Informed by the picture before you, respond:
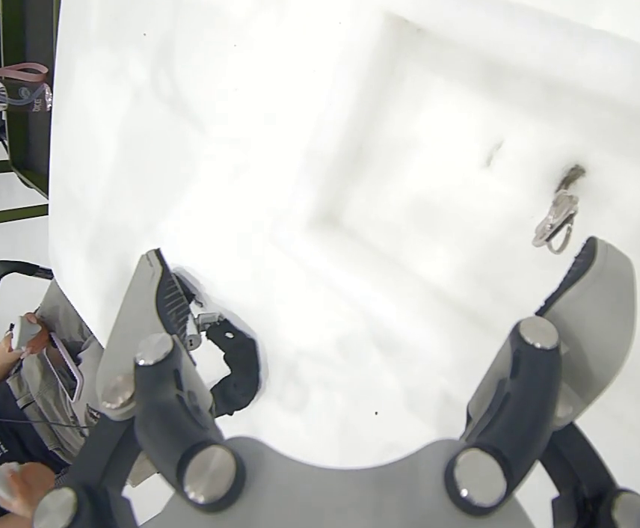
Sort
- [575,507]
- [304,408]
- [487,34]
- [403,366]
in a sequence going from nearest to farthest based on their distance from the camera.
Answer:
[575,507] → [487,34] → [403,366] → [304,408]

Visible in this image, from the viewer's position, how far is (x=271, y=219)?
0.958ft

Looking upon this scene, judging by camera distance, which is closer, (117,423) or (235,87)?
(117,423)

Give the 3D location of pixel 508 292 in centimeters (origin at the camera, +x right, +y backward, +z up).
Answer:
(9.6, -17.7, -1.6)

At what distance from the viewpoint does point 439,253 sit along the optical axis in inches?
7.59

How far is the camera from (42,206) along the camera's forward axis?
0.851m

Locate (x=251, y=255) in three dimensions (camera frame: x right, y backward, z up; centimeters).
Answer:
(-6.2, -31.7, 0.7)

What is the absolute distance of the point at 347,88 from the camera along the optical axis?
0.168 m

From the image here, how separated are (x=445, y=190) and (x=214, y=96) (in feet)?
0.693

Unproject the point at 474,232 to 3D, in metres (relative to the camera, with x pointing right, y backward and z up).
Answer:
(0.080, -0.182, 0.016)

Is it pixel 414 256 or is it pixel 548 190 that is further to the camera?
pixel 414 256

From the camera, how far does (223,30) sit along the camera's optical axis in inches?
10.29

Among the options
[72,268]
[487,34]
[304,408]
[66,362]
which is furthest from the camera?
[66,362]

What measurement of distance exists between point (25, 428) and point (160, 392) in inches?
39.66

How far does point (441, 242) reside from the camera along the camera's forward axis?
0.628ft

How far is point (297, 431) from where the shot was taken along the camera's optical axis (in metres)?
0.352

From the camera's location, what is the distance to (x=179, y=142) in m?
0.332

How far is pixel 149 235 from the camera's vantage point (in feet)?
1.321

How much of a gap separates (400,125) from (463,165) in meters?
0.040

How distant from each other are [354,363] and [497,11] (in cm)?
24.4

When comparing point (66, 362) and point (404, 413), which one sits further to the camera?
point (66, 362)

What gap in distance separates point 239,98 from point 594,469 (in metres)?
0.293

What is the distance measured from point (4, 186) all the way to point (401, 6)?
3296 millimetres
